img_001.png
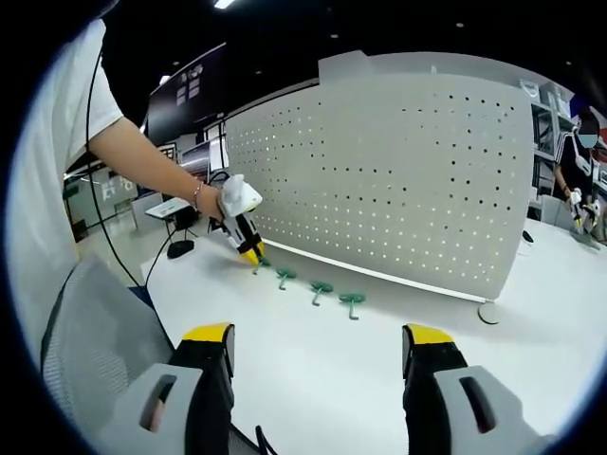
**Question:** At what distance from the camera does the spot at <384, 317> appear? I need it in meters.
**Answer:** The distance between the lens and the spot at <384, 317> is 0.283m.

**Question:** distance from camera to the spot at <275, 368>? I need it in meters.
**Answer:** The spot at <275, 368> appears at a camera distance of 0.211m.

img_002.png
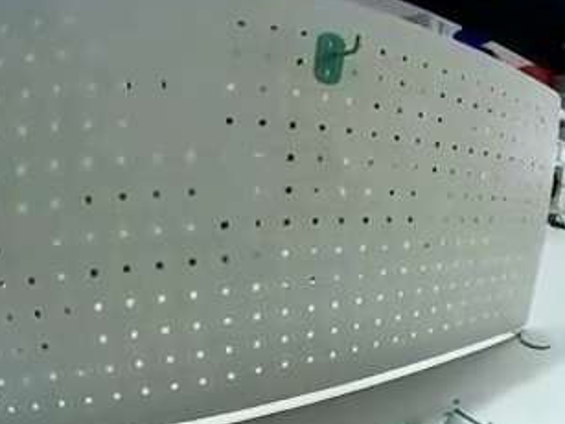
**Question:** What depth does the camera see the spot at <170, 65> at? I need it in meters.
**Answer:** The estimated depth of the spot at <170, 65> from the camera is 0.263m.

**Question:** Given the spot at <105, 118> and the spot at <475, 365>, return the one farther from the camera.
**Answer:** In this photo, of the spot at <105, 118> and the spot at <475, 365>, the more distant one is the spot at <475, 365>.

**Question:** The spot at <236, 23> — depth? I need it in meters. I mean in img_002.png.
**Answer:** Measured from the camera, the spot at <236, 23> is 0.274m away.

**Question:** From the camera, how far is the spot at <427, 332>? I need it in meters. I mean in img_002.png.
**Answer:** The spot at <427, 332> has a depth from the camera of 0.403m.

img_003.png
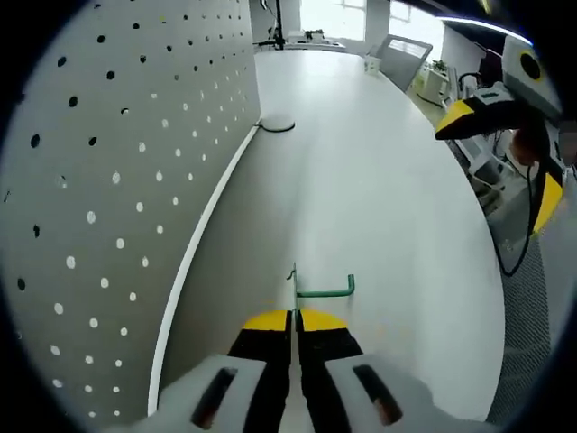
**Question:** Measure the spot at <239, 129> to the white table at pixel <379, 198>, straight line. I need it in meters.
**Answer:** A straight line from the spot at <239, 129> to the white table at pixel <379, 198> would be 0.184m long.

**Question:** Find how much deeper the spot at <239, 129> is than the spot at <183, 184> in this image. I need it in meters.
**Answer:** Relative to the spot at <183, 184>, the spot at <239, 129> is further back by 0.081m.

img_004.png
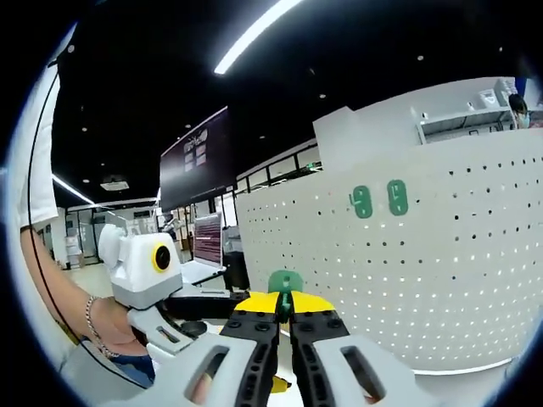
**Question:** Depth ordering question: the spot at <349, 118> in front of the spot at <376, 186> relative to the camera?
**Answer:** No

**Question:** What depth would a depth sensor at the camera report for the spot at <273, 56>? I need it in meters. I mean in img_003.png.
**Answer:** The camera is separated from the spot at <273, 56> by 0.841m.

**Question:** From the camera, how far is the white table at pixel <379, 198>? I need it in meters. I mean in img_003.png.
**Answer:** Measured from the camera, the white table at pixel <379, 198> is 0.185m away.

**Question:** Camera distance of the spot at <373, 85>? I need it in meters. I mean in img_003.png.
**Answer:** The range from the camera to the spot at <373, 85> is 0.444m.

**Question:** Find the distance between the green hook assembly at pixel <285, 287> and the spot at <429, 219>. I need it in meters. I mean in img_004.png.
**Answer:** The distance from the green hook assembly at pixel <285, 287> to the spot at <429, 219> is 0.187m.

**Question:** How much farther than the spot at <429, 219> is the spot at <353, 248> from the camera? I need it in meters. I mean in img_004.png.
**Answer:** The front-to-back separation from the spot at <429, 219> back to the spot at <353, 248> is 0.084m.

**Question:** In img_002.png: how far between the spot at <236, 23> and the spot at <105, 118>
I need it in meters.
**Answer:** The distance of the spot at <236, 23> from the spot at <105, 118> is about 0.116m.

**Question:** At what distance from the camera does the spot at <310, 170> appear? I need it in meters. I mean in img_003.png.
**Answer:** The distance between the lens and the spot at <310, 170> is 0.211m.

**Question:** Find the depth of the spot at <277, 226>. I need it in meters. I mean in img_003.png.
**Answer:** The spot at <277, 226> has a depth from the camera of 0.171m.

